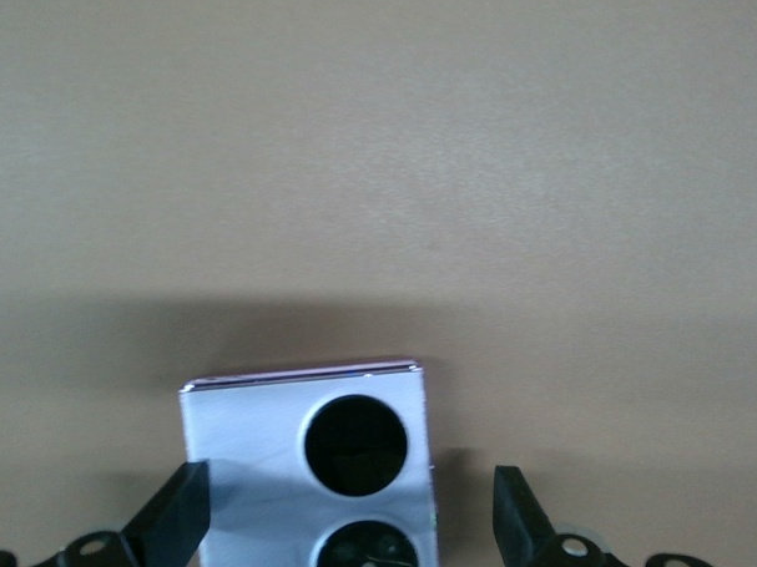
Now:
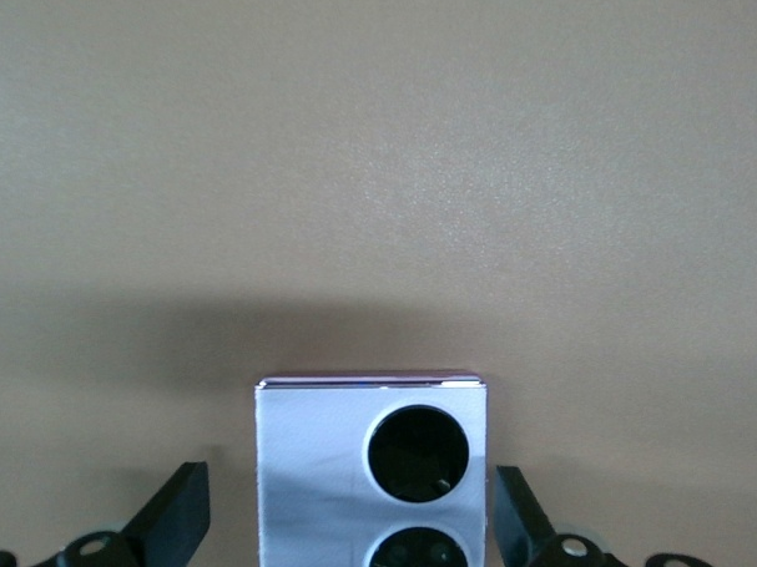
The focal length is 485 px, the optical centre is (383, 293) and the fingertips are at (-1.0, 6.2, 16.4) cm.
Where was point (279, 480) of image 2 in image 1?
[215, 484]
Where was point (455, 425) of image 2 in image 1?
[393, 413]
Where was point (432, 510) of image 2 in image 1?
[376, 502]
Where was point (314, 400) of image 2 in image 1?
[243, 399]
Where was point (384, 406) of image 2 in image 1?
[317, 399]
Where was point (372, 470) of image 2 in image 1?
[310, 466]
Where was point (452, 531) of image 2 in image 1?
[398, 522]
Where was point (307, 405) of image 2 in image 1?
[236, 404]
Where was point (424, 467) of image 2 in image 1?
[364, 459]
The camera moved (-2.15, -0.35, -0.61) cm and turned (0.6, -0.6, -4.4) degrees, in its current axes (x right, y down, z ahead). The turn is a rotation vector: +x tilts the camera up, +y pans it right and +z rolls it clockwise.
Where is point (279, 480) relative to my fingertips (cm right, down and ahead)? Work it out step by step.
Match in image 1: (215, 484)
Lens distortion: small
With the camera's turn undone = (215, 484) rotated by (-0.6, 0.6, 4.4) degrees = (206, 476)
Disparity in x = 206 - 279 = -73 px
Pixels from centre = 206 - 383 = -177 px
Depth = (focal length · move right - pixels from centre · move ahead) / disparity = (485 · (-2.15) - (-177) · (-0.61)) / (-73) = (-1042.75 - 107.97) / (-73) = -1150.72 / (-73) = 15.8 cm
Right of the camera = (x - centre x) · depth / focal length = (279 - 383) · 15.8 / 485 = -3.4 cm
Down from the camera = (y - centre y) · depth / focal length = (480 - 293) · 15.8 / 485 = 6.1 cm
From the fingertips = (right, down, depth) - fingertips = (-3.4, 6.1, 15.8) - (-1.0, 6.2, 16.4) = (-2.4, -0.1, -0.6) cm
Would closing now pinch that exact spot? maybe
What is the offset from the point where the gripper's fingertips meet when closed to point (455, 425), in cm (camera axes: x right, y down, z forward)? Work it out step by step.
Match in image 1: (393, 413)
Lens distortion: small
With the camera's turn undone = (393, 413) rotated by (-0.6, 0.6, 4.4) degrees = (389, 419)
Disparity in x = 389 - 455 = -66 px
Pixels from centre = 389 - 383 = 6 px
Depth = (focal length · move right - pixels from centre · move ahead) / disparity = (485 · (-2.15) - 6 · (-0.61)) / (-66) = (-1042.75 - (-3.66)) / (-66) = -1039.09 / (-66) = 15.7 cm
Right of the camera = (x - centre x) · depth / focal length = (455 - 383) · 15.7 / 485 = 2.3 cm
Down from the camera = (y - centre y) · depth / focal length = (425 - 293) · 15.7 / 485 = 4.3 cm
From the fingertips = (right, down, depth) - fingertips = (2.3, 4.3, 15.7) - (-1.0, 6.2, 16.4) = (3.3, -1.9, -0.7) cm
Would closing now pinch that exact spot? no
